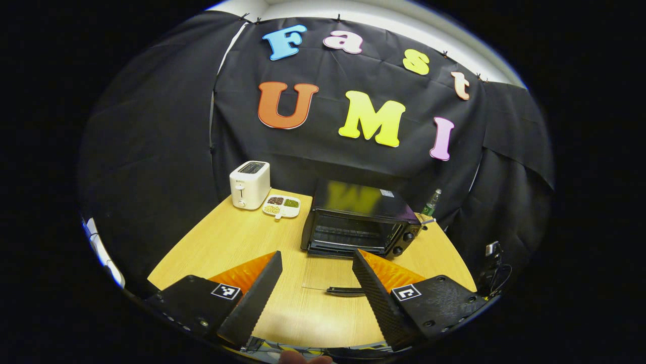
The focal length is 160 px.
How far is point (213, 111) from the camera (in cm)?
61.6
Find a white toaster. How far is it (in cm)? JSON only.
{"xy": [250, 176], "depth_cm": 54.5}
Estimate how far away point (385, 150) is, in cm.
78.7
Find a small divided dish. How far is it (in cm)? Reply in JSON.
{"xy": [281, 206], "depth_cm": 62.5}
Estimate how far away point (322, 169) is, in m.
0.826
